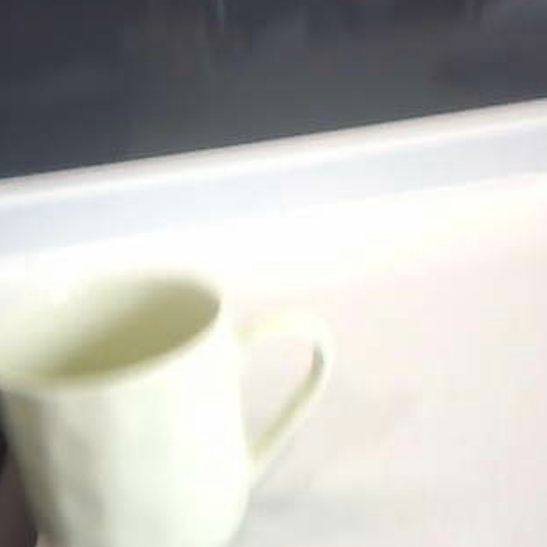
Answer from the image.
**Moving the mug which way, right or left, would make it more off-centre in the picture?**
left

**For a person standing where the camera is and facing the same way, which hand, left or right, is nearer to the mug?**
left

